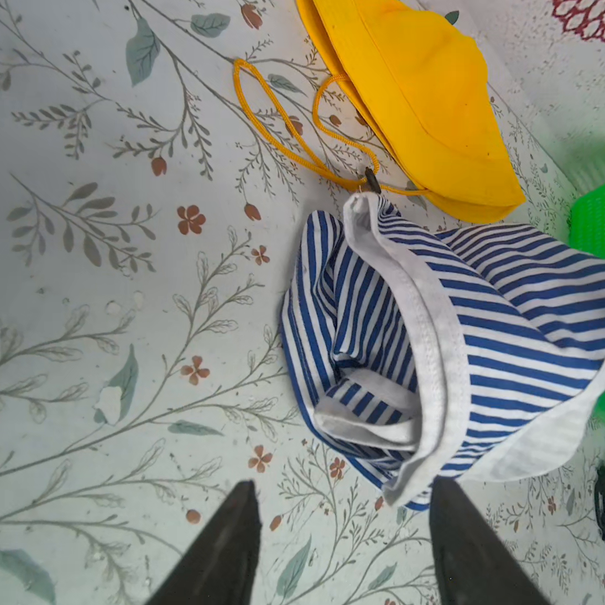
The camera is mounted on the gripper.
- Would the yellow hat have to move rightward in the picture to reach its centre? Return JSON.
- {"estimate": "no"}
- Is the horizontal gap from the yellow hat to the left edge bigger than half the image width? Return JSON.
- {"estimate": "yes"}
